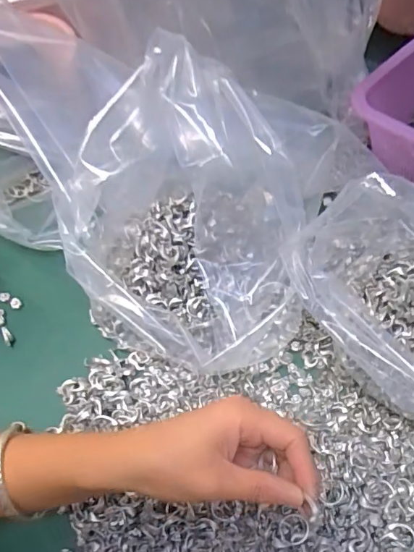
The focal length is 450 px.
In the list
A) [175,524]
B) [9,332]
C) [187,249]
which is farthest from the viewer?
[9,332]

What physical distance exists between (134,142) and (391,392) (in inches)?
10.88

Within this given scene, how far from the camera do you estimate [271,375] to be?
39.1 cm

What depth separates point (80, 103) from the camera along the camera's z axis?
1.670ft

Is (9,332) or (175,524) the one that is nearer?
(175,524)

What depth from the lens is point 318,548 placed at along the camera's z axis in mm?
272

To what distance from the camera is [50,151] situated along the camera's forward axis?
0.506m

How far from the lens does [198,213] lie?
413 mm

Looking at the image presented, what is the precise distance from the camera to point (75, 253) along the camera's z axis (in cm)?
38.7

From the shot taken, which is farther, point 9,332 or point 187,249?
point 9,332

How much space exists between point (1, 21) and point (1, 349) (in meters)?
0.287

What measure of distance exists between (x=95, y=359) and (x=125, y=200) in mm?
141

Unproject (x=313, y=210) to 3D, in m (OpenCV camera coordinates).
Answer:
(0.089, -0.044, 0.390)

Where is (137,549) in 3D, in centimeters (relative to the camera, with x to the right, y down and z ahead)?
(-5.2, 20.1, 30.2)

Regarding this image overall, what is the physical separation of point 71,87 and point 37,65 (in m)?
0.032

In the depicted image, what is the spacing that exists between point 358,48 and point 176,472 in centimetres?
44.4

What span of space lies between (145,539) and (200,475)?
119 millimetres

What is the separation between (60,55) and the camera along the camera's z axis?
0.517 m

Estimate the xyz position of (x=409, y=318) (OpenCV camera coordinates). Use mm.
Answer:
(153, 35, 326)

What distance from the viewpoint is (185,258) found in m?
0.413

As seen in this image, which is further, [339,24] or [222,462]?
[339,24]

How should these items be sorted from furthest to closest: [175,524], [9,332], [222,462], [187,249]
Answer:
1. [9,332]
2. [187,249]
3. [175,524]
4. [222,462]

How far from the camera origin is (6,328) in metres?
0.474
